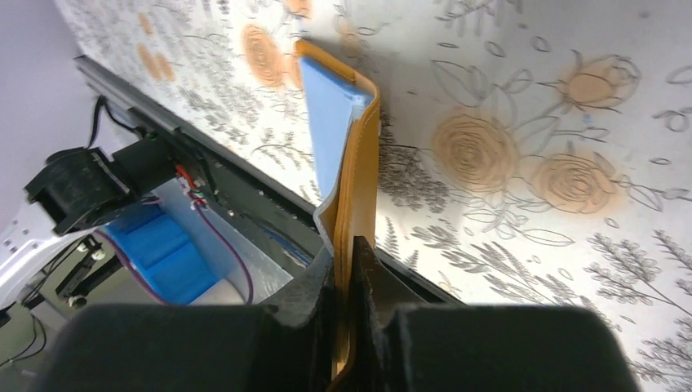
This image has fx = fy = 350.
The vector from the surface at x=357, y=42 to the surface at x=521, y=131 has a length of 8.5 cm.
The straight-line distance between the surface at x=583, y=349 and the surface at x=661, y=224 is 12.5 cm.
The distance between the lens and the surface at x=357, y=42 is 16.7 cm.
